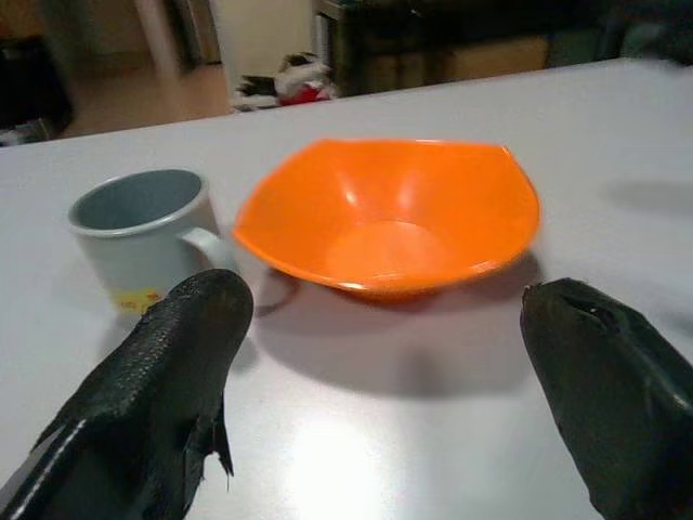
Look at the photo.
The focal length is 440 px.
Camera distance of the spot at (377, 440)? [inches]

Depth: 8.2 in.

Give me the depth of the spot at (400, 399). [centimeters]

Roughly 22.6 cm from the viewpoint.

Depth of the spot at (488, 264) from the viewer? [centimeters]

Looks like 21.6 cm.

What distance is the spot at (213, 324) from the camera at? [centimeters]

Close to 8.0 cm.

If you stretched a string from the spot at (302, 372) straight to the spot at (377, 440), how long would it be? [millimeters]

Just about 58 mm.

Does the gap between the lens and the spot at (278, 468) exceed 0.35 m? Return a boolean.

false

